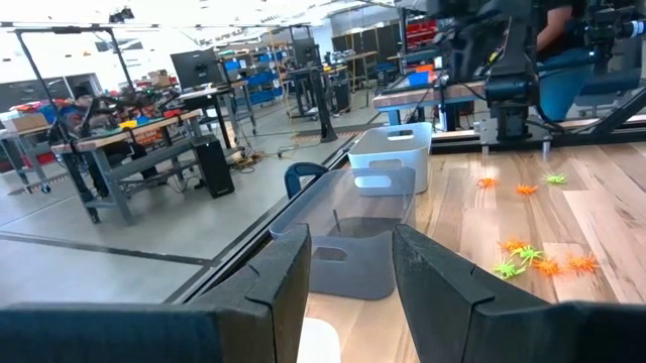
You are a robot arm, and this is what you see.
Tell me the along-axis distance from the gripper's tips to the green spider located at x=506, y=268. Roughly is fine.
20 cm
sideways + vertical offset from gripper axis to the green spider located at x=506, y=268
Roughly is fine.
Right 18 cm, down 15 cm
